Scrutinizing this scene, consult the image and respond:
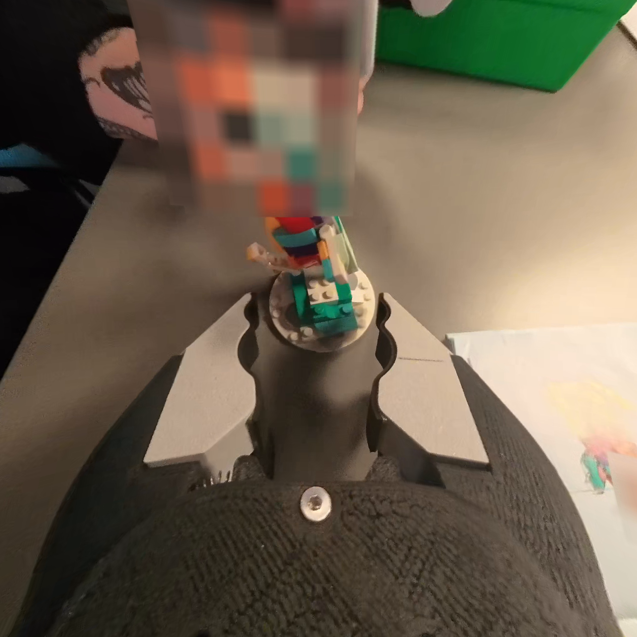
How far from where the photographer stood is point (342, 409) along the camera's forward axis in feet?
0.471

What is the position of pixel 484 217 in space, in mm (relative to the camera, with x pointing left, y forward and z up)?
(-118, 190, 71)

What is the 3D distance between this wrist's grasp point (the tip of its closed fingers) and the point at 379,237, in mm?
67

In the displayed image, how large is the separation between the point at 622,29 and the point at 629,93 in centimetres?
10.9

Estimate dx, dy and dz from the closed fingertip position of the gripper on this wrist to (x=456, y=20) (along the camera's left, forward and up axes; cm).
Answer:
(-11.0, 5.9, 22.3)

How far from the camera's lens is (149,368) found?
0.152 metres

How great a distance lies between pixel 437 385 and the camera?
0.080m

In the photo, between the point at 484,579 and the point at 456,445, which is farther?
the point at 456,445

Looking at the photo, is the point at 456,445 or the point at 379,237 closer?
the point at 456,445

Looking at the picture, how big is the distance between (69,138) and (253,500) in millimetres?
325

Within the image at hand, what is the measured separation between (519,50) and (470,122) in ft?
0.213

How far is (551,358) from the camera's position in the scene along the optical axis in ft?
0.498

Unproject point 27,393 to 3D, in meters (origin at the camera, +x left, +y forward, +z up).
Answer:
(0.159, 0.146, -0.041)

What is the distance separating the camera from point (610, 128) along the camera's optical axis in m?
0.222

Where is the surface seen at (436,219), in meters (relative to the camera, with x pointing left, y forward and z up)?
(-0.083, 0.190, 0.070)

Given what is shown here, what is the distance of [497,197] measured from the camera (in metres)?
0.196

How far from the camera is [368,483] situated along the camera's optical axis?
0.174 ft

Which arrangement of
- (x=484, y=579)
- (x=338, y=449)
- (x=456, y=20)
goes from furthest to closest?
(x=456, y=20)
(x=338, y=449)
(x=484, y=579)

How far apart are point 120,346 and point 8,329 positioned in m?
0.123

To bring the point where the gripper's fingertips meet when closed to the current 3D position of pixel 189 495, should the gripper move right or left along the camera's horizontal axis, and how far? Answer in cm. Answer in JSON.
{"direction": "left", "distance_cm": 2.5}

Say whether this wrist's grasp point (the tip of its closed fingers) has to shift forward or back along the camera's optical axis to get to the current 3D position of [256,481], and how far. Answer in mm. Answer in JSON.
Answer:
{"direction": "back", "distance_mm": 98}

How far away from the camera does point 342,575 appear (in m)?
0.042

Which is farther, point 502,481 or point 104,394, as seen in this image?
point 104,394

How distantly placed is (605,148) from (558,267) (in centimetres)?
13.2

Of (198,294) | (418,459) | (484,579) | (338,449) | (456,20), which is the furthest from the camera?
(456,20)

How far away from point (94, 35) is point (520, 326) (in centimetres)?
33.7

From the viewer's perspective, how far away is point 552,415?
5.46 inches
